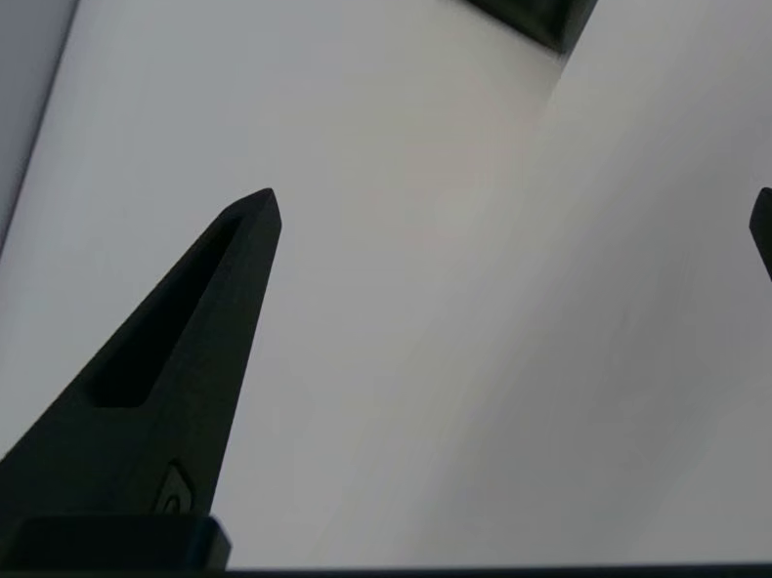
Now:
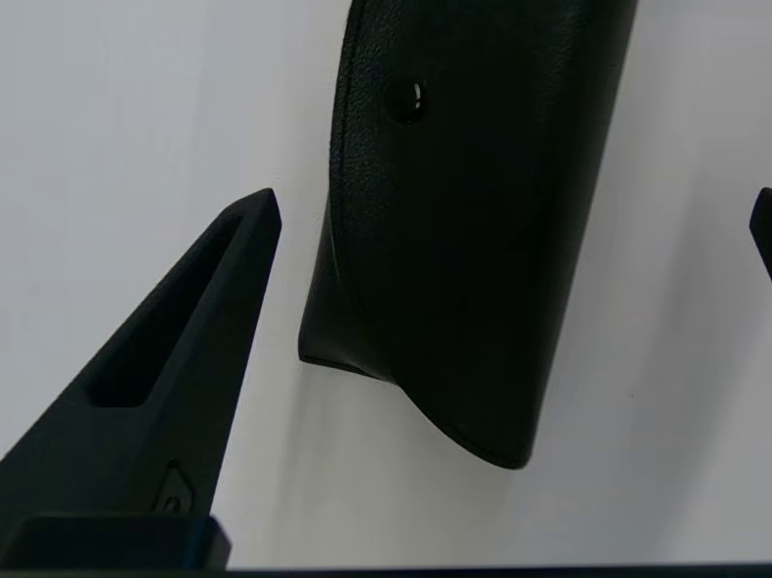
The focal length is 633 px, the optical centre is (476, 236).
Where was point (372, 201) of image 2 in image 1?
out of view
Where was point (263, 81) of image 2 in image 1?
out of view
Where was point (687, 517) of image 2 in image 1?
[661, 173]
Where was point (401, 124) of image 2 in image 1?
out of view
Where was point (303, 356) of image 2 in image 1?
out of view
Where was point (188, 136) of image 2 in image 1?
out of view
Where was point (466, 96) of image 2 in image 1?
out of view
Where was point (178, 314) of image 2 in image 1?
on the gripper
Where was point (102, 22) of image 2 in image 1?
out of view
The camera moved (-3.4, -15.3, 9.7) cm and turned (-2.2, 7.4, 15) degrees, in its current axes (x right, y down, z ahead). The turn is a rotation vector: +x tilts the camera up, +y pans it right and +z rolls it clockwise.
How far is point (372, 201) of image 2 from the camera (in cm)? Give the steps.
Same point in image 1: out of view, so can't triangulate
Estimated depth ≈ 14.7 cm
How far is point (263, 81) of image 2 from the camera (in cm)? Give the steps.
Same point in image 1: out of view, so can't triangulate
Estimated depth ≈ 18.0 cm
